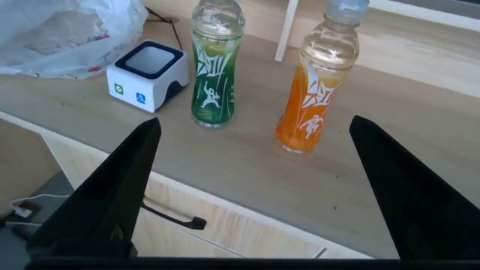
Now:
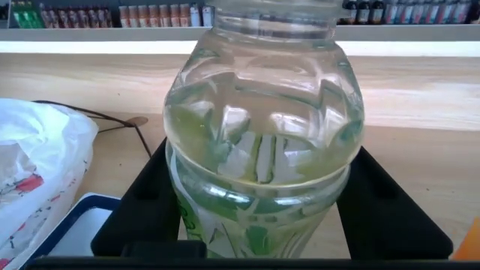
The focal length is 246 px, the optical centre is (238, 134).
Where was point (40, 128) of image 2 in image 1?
[110, 5]
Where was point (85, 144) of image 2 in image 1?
[140, 21]
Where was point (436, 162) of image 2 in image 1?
[360, 86]
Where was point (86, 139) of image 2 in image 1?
[142, 17]
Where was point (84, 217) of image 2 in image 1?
[144, 50]
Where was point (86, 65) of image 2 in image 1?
out of view
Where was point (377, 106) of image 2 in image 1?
hidden
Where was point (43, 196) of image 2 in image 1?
[118, 41]
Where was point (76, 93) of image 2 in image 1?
out of view
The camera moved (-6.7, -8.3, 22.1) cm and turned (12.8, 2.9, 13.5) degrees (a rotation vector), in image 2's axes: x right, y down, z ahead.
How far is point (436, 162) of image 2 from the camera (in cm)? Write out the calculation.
Same point in image 1: (360, 86)
Lens distortion: small
Without the rotation = (360, 86) rotated by (-12.8, -2.9, -13.5) degrees = (334, 117)
Parallax in x = 334 - 436 = -102 px
Pixels from centre = 334 - 238 = 96 px
Depth = (focal length * move right - pixels from centre * move ahead) / parallax = (246 * (-6.7) - 96 * 22.1) / (-102) = (-1648.2 - 2121.6) / (-102) = -3769.8 / (-102) = 37.0 cm
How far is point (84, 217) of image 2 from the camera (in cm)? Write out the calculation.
Same point in image 1: (144, 50)
Lens distortion: small
Without the rotation = (144, 50) rotated by (-12.8, -2.9, -13.5) degrees = (123, 131)
Parallax in y = 131 - 217 = -86 px
Pixels from centre = 131 - 134 = -3 px
Depth = (focal length * move down - pixels from centre * move ahead) / parallax = (246 * (-8.3) - (-3) * 22.1) / (-86) = (-2041.8 - (-66.3)) / (-86) = -1975.5 / (-86) = 23.0 cm
